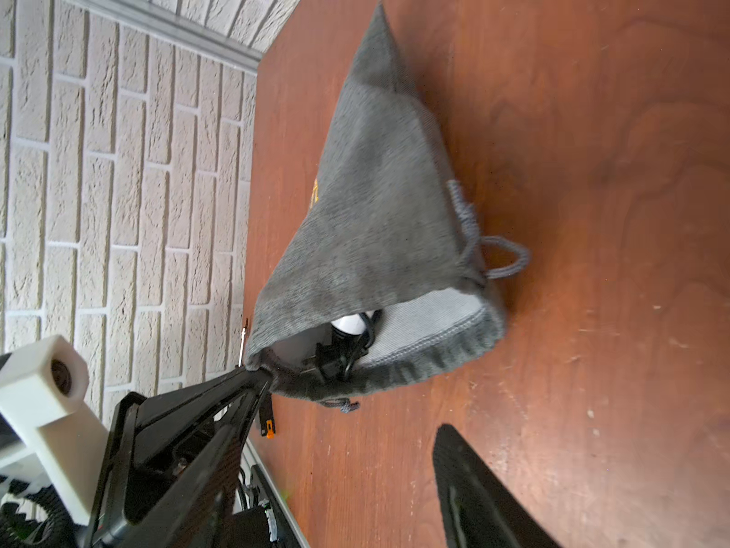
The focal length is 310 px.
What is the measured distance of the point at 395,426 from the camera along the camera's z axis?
10.42 inches

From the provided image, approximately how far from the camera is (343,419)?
0.328m

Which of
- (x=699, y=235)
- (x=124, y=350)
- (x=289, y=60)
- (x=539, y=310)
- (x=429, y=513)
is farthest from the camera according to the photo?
(x=124, y=350)

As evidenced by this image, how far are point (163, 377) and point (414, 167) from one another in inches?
26.82

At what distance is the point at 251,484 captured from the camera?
0.533 m

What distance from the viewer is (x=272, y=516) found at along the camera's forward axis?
0.443 m

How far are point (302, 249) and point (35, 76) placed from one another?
64.8 centimetres

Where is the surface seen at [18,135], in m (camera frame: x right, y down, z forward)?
(-0.573, -0.213, 0.451)

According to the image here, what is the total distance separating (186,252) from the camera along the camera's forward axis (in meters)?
0.619

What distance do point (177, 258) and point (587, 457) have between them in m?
0.681

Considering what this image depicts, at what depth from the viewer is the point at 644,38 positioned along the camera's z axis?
14.5cm

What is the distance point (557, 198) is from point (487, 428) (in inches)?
5.21

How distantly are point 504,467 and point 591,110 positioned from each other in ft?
0.612

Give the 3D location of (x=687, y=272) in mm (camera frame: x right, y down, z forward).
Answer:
(128, -1, 135)

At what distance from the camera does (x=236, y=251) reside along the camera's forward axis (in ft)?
2.233

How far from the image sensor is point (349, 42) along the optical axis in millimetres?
330

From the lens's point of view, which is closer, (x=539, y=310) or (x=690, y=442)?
(x=690, y=442)

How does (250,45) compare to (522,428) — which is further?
(250,45)

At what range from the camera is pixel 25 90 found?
45.2 cm

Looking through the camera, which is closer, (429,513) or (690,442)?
(690,442)

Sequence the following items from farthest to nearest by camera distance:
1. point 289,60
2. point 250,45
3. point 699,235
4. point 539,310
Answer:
point 250,45 → point 289,60 → point 539,310 → point 699,235

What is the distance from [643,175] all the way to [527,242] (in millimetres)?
54

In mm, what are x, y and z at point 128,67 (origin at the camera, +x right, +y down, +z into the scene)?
(-447, -363, 535)
